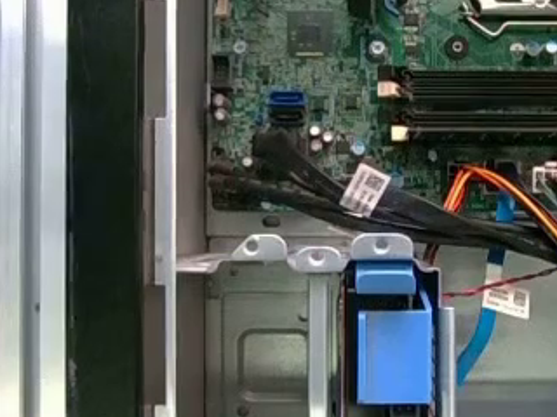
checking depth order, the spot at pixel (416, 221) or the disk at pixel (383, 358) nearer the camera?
The disk at pixel (383, 358), by the look of it.
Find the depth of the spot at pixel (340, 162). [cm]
Approximately 33.1 centimeters.
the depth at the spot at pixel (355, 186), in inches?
Around 10.3 inches.
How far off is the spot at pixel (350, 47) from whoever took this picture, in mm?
Maybe 334 millimeters.
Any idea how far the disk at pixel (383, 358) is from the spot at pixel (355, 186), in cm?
Estimated: 8.8 centimeters.
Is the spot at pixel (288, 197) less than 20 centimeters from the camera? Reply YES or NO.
NO
